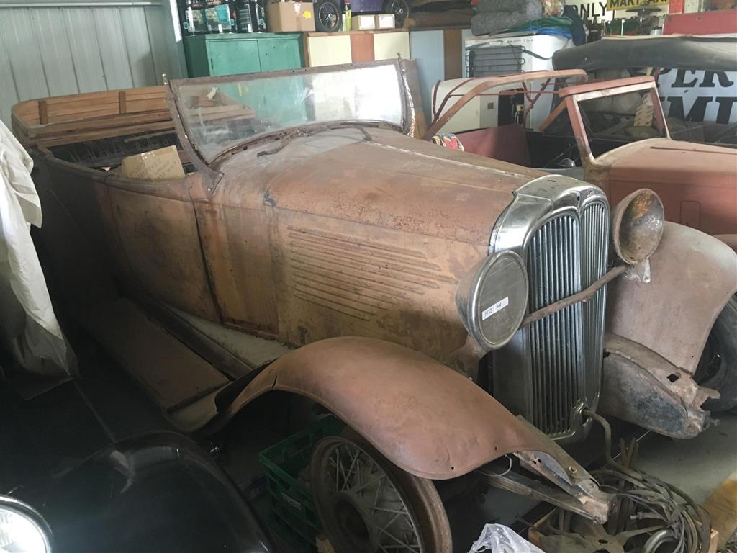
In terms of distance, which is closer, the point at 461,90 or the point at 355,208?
the point at 355,208

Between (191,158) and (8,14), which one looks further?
(8,14)

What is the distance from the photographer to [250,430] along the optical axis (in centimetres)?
286

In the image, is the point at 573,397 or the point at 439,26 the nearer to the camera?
the point at 573,397

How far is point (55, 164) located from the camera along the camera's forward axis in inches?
148

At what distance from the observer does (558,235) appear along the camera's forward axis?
2.00 metres

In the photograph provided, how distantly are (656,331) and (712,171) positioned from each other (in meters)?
2.06

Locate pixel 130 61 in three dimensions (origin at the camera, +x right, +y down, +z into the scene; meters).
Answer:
(-2.98, -2.69, 7.32)

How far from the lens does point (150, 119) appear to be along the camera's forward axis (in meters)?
4.81

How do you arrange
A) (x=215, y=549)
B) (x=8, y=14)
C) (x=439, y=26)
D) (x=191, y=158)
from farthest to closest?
1. (x=439, y=26)
2. (x=8, y=14)
3. (x=191, y=158)
4. (x=215, y=549)

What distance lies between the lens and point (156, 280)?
3.28 metres

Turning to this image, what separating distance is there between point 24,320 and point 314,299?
1.36 metres

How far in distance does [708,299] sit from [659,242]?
30 cm

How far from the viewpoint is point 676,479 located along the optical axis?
2.45 metres

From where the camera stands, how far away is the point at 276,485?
2.25 meters

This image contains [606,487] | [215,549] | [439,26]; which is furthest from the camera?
[439,26]

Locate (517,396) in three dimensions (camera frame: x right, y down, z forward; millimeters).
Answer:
(521, 420, 2049)

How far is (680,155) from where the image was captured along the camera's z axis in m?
4.16

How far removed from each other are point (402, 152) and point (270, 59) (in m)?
5.80

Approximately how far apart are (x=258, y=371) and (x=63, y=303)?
7.10 ft

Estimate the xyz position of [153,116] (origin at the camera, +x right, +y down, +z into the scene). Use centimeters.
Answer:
(-178, -133, 485)

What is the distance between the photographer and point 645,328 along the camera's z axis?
7.93 ft

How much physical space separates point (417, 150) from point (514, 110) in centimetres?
428
